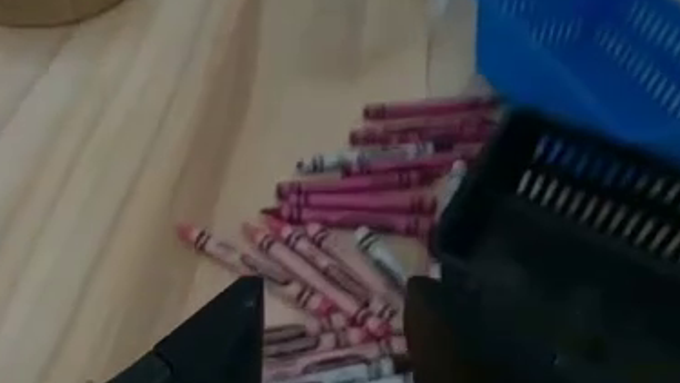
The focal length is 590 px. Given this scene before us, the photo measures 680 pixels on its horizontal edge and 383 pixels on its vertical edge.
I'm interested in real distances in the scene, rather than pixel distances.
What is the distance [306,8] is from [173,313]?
27.4 centimetres

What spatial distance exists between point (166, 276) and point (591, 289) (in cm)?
21.0

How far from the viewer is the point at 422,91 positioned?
395 millimetres

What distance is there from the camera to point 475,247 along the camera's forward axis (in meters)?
0.309

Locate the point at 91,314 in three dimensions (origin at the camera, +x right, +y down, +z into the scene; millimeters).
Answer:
(-117, 58, 267)

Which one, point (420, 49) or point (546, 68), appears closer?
point (546, 68)

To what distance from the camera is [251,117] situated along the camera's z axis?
0.367 m

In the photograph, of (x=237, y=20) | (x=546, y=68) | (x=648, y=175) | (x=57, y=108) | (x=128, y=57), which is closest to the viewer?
(x=648, y=175)

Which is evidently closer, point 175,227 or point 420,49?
point 175,227

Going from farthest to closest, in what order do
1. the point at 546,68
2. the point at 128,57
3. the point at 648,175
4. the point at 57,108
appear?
the point at 128,57 → the point at 57,108 → the point at 546,68 → the point at 648,175

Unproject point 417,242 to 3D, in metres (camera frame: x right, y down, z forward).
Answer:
(0.039, 0.027, 0.313)

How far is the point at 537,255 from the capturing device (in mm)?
312

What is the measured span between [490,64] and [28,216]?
295 mm

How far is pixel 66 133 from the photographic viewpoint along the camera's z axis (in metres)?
0.346

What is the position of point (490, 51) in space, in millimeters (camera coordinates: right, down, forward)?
(94, -89, 387)

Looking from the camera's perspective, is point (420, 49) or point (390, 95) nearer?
point (390, 95)

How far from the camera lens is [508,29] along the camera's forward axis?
1.176ft

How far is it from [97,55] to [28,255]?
0.172 meters

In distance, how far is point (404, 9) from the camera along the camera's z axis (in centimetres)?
45.9

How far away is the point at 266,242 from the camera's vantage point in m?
0.298

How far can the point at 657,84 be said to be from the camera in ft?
1.288

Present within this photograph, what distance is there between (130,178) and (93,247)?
0.050 m

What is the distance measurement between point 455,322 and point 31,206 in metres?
0.289
